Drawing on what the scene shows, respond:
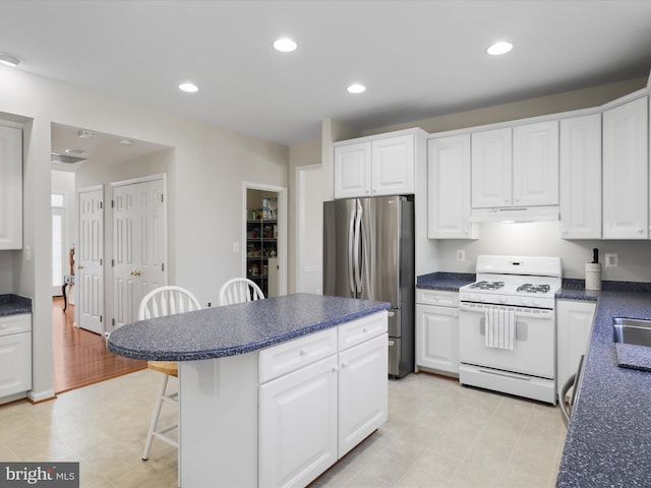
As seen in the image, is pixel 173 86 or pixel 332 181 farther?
pixel 332 181

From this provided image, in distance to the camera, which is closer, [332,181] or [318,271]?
[332,181]

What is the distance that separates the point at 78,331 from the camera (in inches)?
220

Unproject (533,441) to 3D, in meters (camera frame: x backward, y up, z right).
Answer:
(-2.57, -1.28, 1.35)

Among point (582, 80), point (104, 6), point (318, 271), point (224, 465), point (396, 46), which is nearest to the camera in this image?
point (224, 465)

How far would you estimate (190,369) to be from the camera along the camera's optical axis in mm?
1844

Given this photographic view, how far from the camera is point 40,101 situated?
3.20 meters

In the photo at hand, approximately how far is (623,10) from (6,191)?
449 centimetres

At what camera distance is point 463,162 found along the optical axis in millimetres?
3818

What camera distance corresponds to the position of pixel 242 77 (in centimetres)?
321

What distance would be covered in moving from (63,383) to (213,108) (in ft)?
9.53

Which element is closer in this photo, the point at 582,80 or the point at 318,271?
the point at 582,80

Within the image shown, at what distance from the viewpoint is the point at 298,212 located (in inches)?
212

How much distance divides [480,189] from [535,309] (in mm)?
1202

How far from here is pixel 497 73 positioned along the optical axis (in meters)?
3.12

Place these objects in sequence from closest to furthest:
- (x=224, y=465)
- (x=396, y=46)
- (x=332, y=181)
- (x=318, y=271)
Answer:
1. (x=224, y=465)
2. (x=396, y=46)
3. (x=332, y=181)
4. (x=318, y=271)

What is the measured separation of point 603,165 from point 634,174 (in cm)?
23

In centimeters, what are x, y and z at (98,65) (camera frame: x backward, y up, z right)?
(-298, 134, -171)

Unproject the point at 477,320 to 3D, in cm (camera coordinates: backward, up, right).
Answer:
(-344, -67, 132)

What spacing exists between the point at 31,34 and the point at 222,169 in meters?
2.28

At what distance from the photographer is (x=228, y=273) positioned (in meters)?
4.75

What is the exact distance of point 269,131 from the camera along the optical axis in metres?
4.78

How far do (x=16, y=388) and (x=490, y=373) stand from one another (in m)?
3.83
